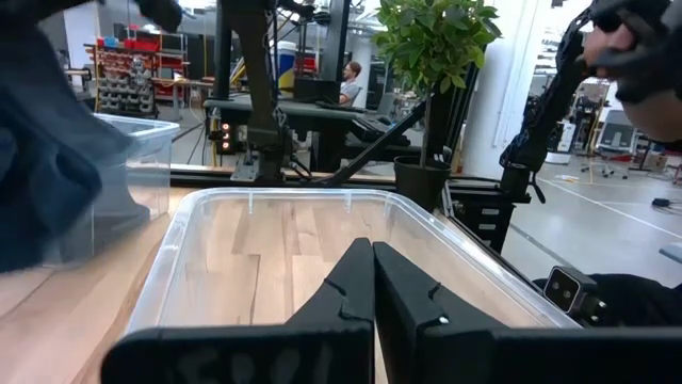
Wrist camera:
[INFO] range delta the surface at 537,125 minus the surface at 156,367: 83 centimeters.
[INFO] the surface at 524,141 range from camera: 92 centimeters.
[INFO] the surface at 18,323 range from camera: 30 centimeters.
[INFO] which nearer the surface at 96,228 vs the surface at 403,312: The surface at 403,312.
[INFO] the surface at 340,122 depth: 115 centimeters.
[INFO] Distance (the surface at 537,125, the surface at 96,228): 94 centimeters.
